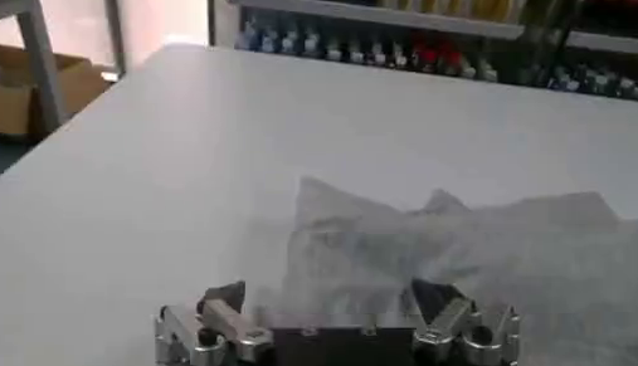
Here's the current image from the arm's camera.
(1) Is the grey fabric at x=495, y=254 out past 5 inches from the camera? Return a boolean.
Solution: true
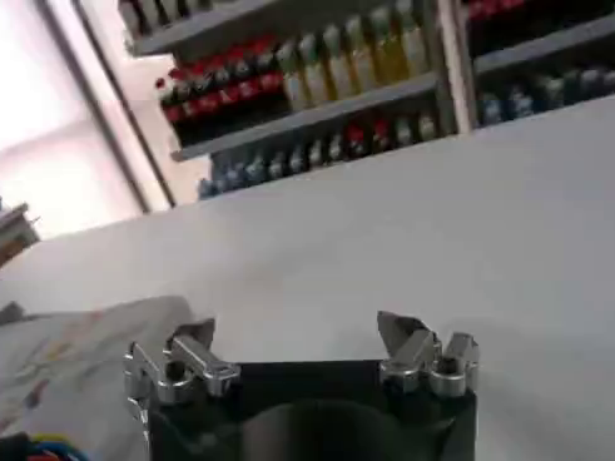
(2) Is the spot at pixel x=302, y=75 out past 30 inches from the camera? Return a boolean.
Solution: true
